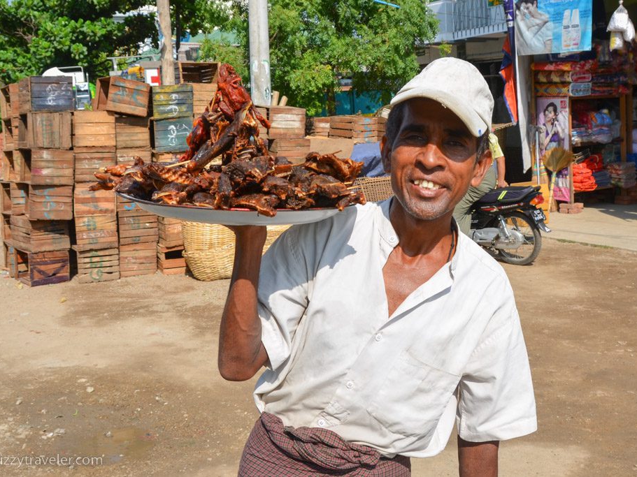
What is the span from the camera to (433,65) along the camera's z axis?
5.96ft

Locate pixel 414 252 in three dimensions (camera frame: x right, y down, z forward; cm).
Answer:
(25, 4, 193)

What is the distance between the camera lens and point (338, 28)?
13459 mm

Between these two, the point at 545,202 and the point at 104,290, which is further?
the point at 545,202

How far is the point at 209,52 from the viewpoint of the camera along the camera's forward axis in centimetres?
1399

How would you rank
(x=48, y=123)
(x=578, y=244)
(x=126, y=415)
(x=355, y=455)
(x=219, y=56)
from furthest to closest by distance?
(x=219, y=56)
(x=578, y=244)
(x=48, y=123)
(x=126, y=415)
(x=355, y=455)

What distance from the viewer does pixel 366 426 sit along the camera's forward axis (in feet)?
5.94

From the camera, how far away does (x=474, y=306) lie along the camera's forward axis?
1829mm

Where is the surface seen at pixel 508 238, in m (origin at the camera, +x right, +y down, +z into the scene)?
(2.19, 0.00, 8.43)

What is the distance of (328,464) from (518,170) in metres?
12.4

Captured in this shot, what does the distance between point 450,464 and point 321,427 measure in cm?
248

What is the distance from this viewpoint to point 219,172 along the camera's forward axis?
70.4 inches

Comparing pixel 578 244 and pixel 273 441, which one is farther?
pixel 578 244

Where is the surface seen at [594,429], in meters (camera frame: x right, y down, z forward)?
(1.65, 1.14, 4.37)

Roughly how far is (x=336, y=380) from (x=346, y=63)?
1185 cm

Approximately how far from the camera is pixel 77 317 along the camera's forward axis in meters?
6.97

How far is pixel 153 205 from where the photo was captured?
1659mm

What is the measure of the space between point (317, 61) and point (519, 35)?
12.6 ft

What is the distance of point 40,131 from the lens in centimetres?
789

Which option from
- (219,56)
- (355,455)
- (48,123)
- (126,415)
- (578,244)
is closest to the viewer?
(355,455)

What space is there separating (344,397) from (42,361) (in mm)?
4608

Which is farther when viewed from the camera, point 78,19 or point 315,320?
point 78,19

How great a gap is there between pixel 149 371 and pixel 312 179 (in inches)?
162
